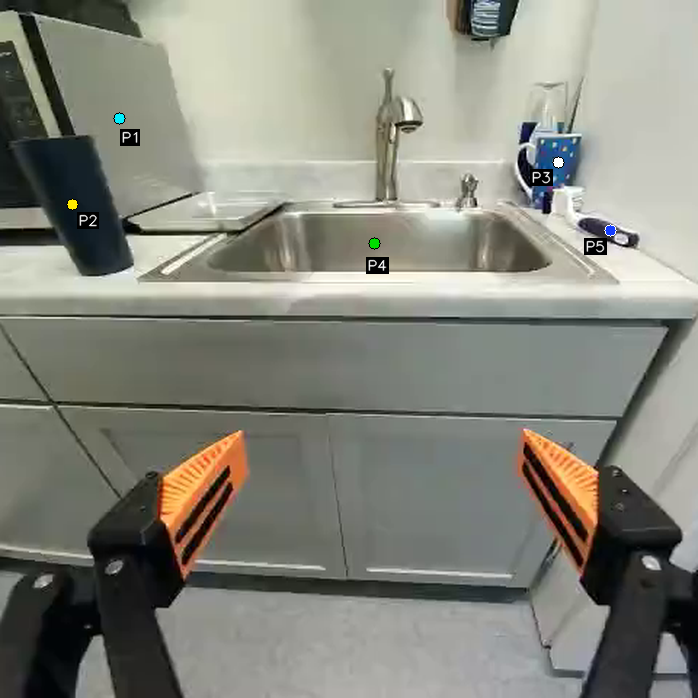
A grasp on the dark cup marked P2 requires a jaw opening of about 3 inches.
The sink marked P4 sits 31 inches from the camera.
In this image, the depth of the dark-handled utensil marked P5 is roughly 21 inches.
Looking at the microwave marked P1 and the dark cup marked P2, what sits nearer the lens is the dark cup.
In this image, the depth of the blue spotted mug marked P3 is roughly 27 inches.
